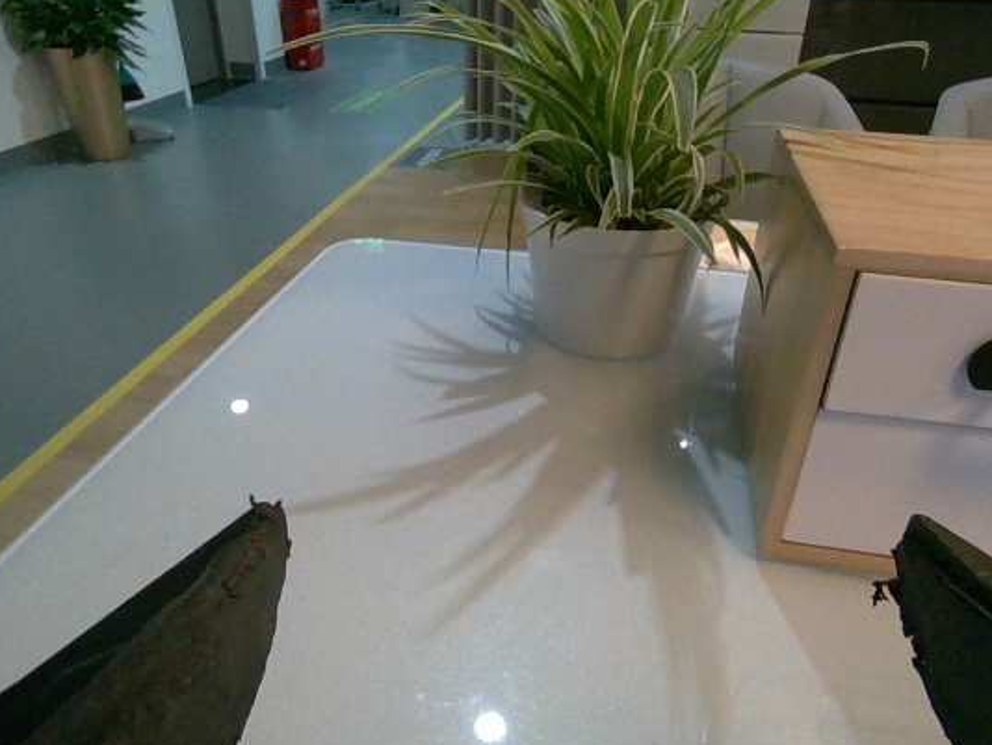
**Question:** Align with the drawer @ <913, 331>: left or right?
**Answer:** right

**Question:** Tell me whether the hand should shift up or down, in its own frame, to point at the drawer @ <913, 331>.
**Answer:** down

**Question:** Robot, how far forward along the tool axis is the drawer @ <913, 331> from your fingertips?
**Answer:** 251 millimeters

